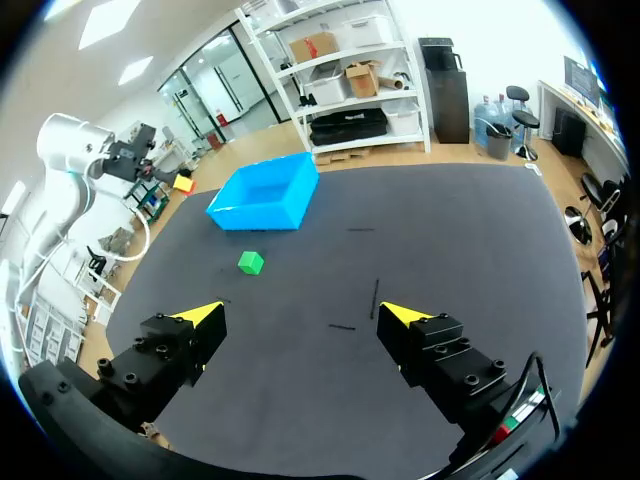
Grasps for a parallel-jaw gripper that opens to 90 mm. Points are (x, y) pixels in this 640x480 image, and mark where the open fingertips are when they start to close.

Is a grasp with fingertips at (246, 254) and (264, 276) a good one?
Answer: Yes

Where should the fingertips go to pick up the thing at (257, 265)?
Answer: [[245, 281], [263, 251]]

